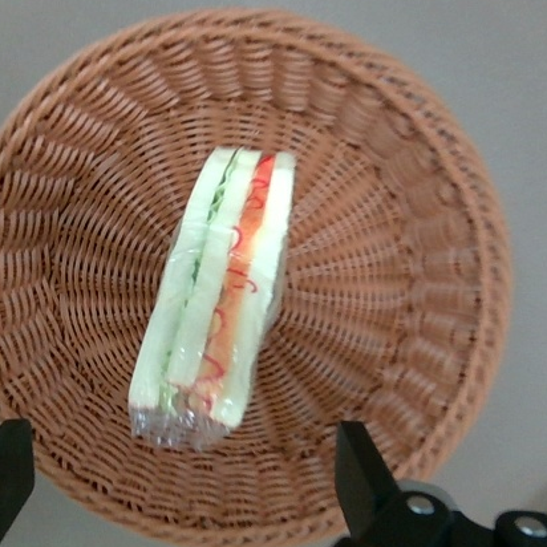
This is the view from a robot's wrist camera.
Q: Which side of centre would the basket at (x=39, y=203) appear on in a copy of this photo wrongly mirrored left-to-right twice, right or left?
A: left
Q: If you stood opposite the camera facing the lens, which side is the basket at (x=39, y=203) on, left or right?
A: right
